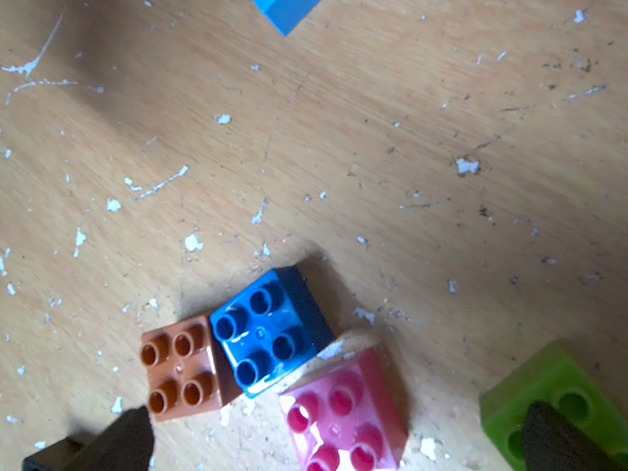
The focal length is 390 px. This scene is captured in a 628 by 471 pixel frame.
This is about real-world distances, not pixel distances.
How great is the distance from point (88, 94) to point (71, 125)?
1.8 cm

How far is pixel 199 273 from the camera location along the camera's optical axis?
0.17 m

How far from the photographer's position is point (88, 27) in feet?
0.65

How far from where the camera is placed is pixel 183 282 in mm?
175

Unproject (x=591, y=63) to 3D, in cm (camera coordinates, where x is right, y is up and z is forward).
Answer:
(9.0, 5.2, 11.9)

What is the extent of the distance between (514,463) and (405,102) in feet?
0.36

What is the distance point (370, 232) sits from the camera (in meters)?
0.14

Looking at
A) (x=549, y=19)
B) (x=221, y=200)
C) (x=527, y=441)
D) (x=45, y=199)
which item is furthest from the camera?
(x=45, y=199)

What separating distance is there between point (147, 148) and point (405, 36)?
0.409 feet

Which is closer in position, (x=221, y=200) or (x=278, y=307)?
(x=278, y=307)

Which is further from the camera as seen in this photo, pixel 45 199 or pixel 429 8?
pixel 45 199

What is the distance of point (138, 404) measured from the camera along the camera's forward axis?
18.2cm

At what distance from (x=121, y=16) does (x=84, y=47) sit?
0.087 feet

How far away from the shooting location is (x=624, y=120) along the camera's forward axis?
0.380 ft

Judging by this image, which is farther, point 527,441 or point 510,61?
point 510,61

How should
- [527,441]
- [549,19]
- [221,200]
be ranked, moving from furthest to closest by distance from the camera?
1. [221,200]
2. [549,19]
3. [527,441]

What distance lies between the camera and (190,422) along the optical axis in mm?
172

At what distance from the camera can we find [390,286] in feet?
0.47

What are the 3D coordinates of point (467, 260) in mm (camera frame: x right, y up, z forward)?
(53, -8, 132)

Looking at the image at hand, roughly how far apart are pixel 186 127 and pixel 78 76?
3.01 inches

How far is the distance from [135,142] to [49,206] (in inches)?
2.44

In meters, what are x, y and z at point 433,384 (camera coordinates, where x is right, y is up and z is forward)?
(0.041, -0.047, 0.136)

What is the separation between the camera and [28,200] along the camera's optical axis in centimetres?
21.2
